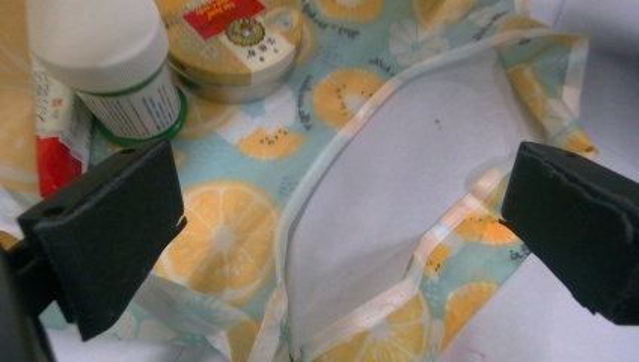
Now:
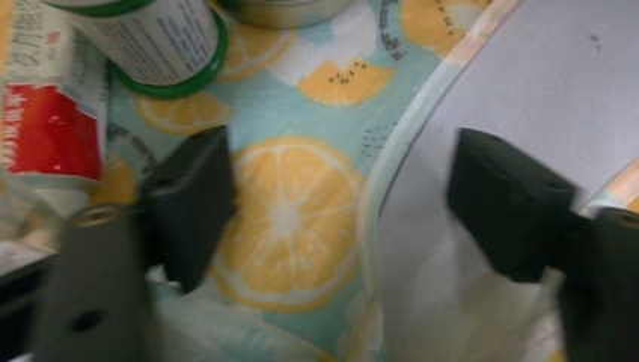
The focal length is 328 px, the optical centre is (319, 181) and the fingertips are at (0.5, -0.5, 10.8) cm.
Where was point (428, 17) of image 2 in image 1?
[331, 102]
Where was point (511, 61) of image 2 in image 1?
[384, 134]
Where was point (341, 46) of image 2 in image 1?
[270, 117]
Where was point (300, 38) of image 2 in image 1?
[241, 111]
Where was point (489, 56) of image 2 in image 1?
[369, 131]
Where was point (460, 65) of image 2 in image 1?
[349, 136]
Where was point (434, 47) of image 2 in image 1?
[333, 123]
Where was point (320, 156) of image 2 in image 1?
[251, 195]
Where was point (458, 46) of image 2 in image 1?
[349, 123]
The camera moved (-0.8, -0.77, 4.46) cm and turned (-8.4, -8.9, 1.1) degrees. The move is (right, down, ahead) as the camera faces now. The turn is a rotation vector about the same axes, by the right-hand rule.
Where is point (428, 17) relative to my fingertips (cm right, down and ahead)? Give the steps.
Same point in image 1: (331, 102)
Lens distortion: small
With the camera's turn undone = (331, 102) rotated by (8.4, 8.9, -1.1) degrees = (383, 46)
Disparity in x = 383 - 428 = -45 px
Pixels from centre = 383 - 319 = 64 px
Depth = (focal length * move right - pixels from centre * move ahead) / disparity = (328 * (-0.8) - 64 * 4.46) / (-45) = (-262.4 - 285.44) / (-45) = -547.84 / (-45) = 12.2 cm
Right of the camera = (x - centre x) * depth / focal length = (428 - 319) * 12.2 / 328 = 4.1 cm
Down from the camera = (y - centre y) * depth / focal length = (17 - 181) * 12.2 / 328 = -6.1 cm
From the fingertips = (right, down, depth) - fingertips = (4.1, -6.1, 12.2) - (0.5, -0.5, 10.8) = (3.6, -5.6, 1.4) cm
Is that point where the fingertips would close? no
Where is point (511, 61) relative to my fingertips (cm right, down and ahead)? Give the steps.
Same point in image 1: (384, 134)
Lens distortion: small
With the camera's turn undone = (384, 134) rotated by (8.4, 8.9, -1.1) degrees = (441, 78)
Disparity in x = 441 - 511 = -70 px
Pixels from centre = 441 - 319 = 122 px
Depth = (focal length * move right - pixels from centre * move ahead) / disparity = (328 * (-0.8) - 122 * 4.46) / (-70) = (-262.4 - 544.12) / (-70) = -806.52 / (-70) = 11.5 cm
Right of the camera = (x - centre x) * depth / focal length = (511 - 319) * 11.5 / 328 = 6.7 cm
Down from the camera = (y - centre y) * depth / focal length = (61 - 181) * 11.5 / 328 = -4.2 cm
From the fingertips = (right, down, depth) - fingertips = (6.7, -4.2, 11.5) - (0.5, -0.5, 10.8) = (6.2, -3.7, 0.7) cm
Is that point where the fingertips would close? no
